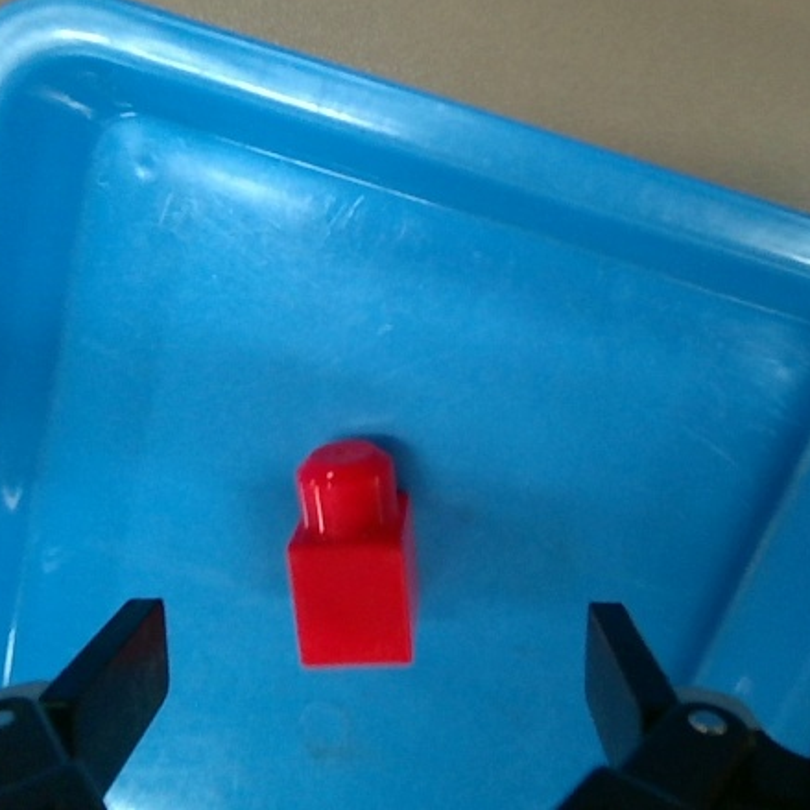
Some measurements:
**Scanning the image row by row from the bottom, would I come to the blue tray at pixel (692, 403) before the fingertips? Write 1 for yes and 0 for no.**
0.

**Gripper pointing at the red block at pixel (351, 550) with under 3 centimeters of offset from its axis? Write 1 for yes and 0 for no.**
1

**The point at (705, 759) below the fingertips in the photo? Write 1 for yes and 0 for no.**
1.

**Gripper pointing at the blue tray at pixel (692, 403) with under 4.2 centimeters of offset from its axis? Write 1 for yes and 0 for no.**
0

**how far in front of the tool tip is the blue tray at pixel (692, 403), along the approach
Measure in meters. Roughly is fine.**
0.04 meters.

